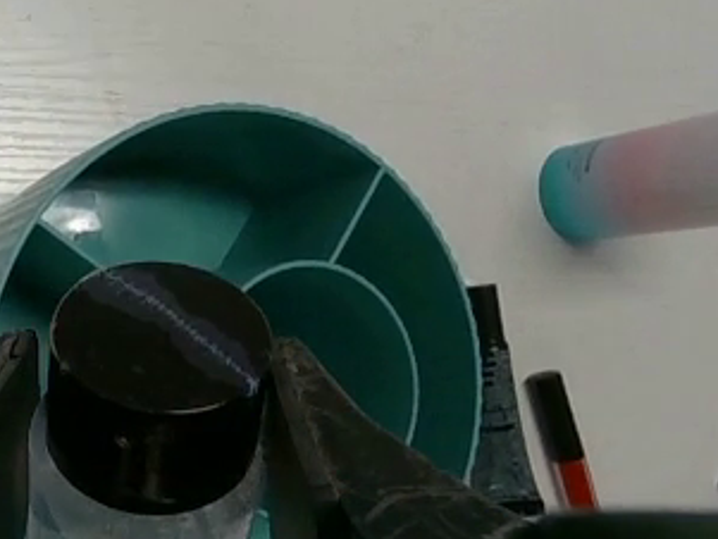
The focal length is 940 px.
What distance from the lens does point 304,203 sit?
0.946ft

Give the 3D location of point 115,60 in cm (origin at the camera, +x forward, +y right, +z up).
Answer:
(32.3, -8.6, 7.4)

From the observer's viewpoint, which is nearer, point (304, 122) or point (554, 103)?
point (304, 122)

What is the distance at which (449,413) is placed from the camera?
28.2 centimetres

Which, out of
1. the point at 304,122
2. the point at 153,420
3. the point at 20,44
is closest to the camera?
the point at 153,420

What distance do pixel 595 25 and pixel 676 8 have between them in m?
0.06

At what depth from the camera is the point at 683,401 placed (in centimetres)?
48.8

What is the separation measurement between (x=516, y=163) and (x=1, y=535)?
1.171ft

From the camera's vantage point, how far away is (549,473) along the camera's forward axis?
0.43m

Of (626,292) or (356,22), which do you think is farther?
(626,292)

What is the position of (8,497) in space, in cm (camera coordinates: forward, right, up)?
(10.8, -4.2, -2.8)

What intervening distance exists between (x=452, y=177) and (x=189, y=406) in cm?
30.3

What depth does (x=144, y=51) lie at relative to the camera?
0.33m

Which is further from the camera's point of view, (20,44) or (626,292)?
(626,292)

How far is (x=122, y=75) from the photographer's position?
0.32 metres

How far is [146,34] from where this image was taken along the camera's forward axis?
331 mm

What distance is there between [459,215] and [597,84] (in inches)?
4.42

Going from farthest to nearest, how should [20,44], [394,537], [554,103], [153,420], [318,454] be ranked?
[554,103] → [20,44] → [153,420] → [318,454] → [394,537]

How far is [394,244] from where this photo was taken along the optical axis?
283 mm

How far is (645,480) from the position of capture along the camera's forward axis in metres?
0.47

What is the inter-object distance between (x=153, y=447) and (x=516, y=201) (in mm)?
331

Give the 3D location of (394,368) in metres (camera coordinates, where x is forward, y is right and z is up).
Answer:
(0.241, 0.008, -0.025)

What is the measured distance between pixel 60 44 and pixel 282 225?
0.10 m
